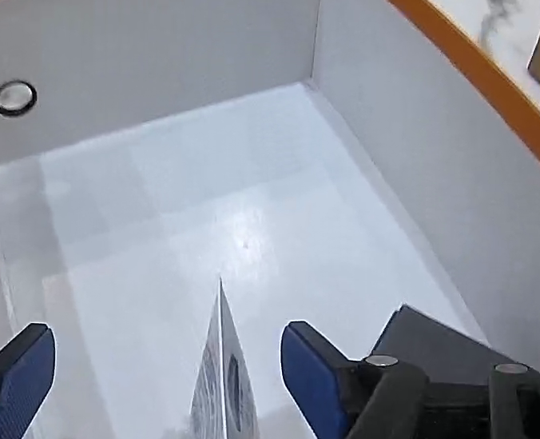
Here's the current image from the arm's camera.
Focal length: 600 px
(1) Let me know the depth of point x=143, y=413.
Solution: About 24.1 cm
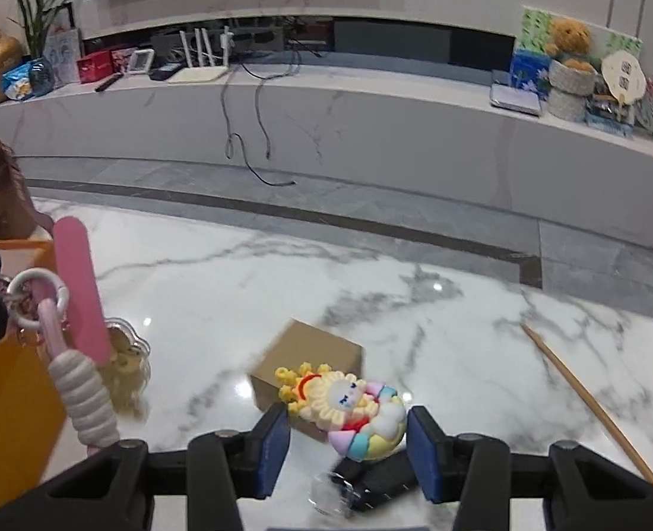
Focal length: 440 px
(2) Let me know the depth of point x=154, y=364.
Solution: About 34.6 cm
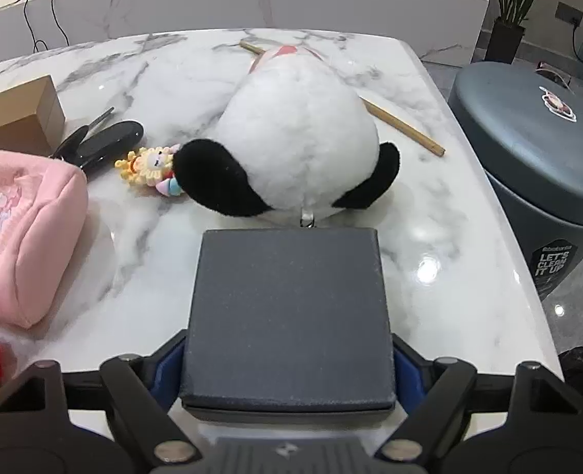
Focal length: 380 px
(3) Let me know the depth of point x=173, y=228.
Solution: About 20.1 cm
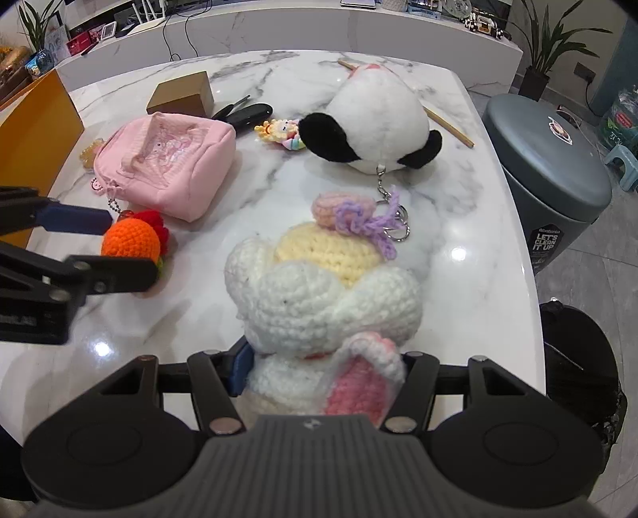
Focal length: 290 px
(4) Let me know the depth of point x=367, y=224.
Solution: About 10.6 cm
